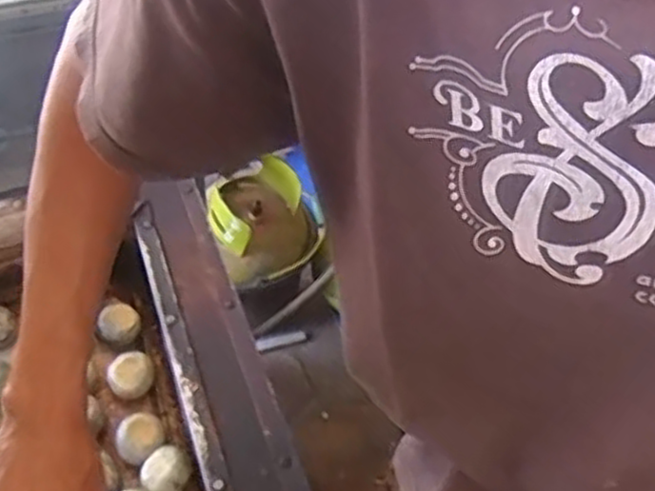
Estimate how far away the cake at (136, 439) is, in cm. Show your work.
Endpoints: (118, 454), (157, 418)
Actual size ≈ 4.5 cm
Size in the image = sqrt((157 - 118)^2 + (454 - 418)^2) = 53 px
Focal length ≈ 750 px
Distance from the camera = focal length * actual size / size in the image = 750 * 4.5 / 53 = 63.7 cm
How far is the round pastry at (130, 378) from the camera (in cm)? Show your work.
Endpoints: (131, 351), (131, 400)
Actual size ≈ 4.4 cm
Size in the image = 400 - 351 = 49 px
Distance from the camera = focal length * actual size / size in the image = 750 * 4.4 / 49 = 67.3 cm
